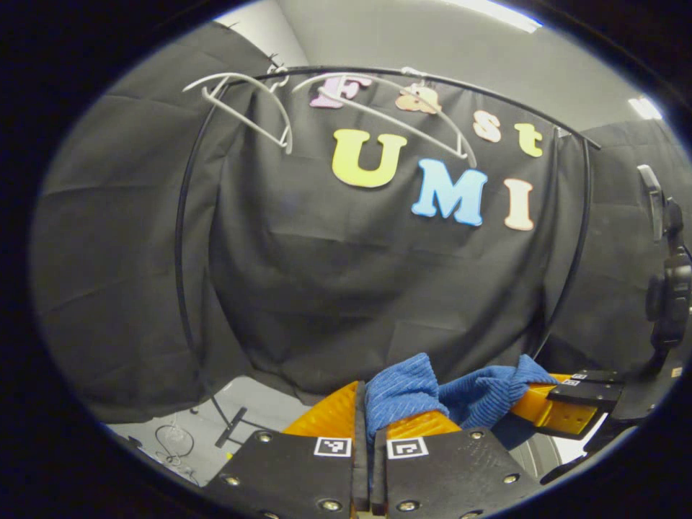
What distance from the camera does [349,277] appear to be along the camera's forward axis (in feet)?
2.962

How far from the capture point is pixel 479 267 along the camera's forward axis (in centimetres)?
83.5

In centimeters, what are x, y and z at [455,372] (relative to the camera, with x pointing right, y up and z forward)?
(47.6, -57.9, 83.3)

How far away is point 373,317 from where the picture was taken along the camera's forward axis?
897 millimetres

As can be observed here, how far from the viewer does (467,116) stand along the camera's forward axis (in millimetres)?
830

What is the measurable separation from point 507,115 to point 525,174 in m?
0.427

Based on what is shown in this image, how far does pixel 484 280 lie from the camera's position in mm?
829

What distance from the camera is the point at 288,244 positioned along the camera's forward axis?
91.2cm

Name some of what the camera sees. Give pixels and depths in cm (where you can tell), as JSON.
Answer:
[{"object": "black rail", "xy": [378, 71]}, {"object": "blue ribbed garment", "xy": [407, 393], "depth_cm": 10.3}]

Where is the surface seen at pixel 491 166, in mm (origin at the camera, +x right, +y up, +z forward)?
(653, 498, 825)

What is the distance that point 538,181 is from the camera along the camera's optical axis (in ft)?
2.520

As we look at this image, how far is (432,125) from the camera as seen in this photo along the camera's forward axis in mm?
861

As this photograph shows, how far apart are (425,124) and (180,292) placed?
3.945 feet

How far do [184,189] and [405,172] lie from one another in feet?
2.652

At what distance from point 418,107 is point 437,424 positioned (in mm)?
1275

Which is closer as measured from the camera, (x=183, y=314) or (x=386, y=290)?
(x=183, y=314)

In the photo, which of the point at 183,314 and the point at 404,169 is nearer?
the point at 183,314

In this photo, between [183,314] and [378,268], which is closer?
[183,314]
